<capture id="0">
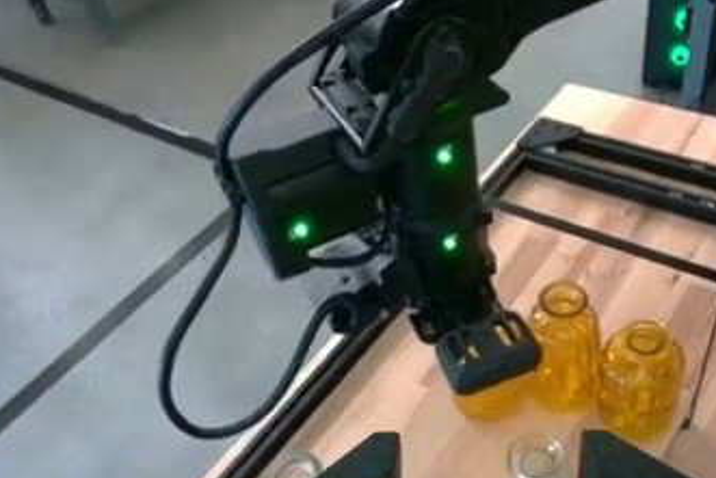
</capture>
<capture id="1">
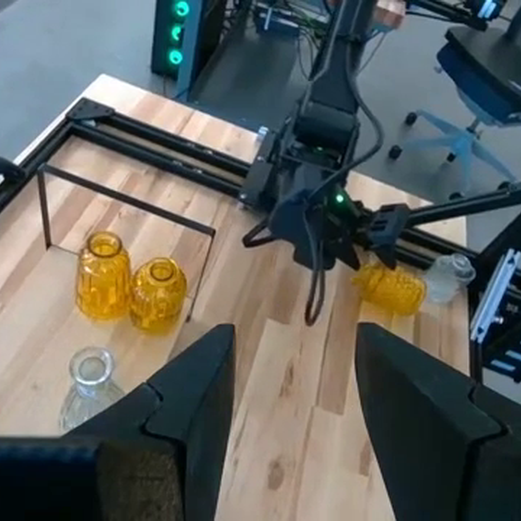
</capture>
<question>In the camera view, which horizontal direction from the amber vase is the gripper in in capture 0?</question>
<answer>left</answer>
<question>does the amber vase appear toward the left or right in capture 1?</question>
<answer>left</answer>
